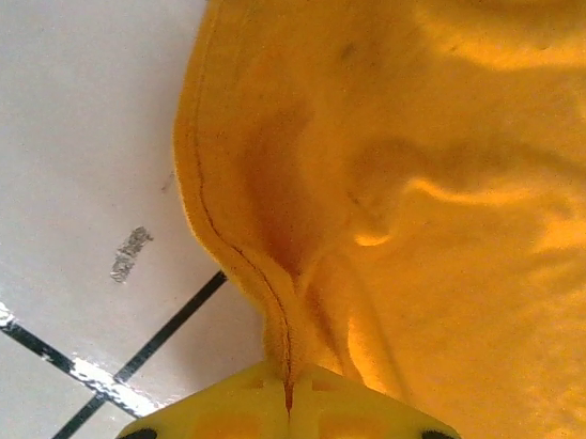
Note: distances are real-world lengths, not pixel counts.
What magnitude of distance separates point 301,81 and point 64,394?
11.0cm

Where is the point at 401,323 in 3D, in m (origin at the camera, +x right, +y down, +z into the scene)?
(0.036, 0.035, 0.142)

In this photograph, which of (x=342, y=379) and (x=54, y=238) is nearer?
(x=342, y=379)

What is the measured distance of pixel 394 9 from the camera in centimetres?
11.6

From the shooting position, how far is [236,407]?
0.230 ft

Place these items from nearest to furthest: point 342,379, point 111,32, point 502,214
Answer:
point 342,379
point 111,32
point 502,214

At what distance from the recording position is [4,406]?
0.367ft

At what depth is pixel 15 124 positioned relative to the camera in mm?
99

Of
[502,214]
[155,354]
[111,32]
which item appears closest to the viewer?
[111,32]

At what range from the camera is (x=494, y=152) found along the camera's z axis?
13.8cm

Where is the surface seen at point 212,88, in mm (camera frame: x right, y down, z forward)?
(-21, -33, 108)

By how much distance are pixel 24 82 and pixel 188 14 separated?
43mm

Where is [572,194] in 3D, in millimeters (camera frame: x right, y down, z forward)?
(98, -9, 151)

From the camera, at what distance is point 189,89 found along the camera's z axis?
0.107m

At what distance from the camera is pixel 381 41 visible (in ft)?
0.390

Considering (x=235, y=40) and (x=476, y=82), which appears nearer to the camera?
(x=235, y=40)

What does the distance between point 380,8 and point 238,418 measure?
0.106 m

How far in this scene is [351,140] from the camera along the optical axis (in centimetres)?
12.4

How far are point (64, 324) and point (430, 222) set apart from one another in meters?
0.112

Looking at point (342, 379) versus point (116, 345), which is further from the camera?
point (116, 345)

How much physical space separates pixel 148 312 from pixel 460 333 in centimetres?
10.8

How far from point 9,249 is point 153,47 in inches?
2.47

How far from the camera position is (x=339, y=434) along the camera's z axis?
7.1 cm
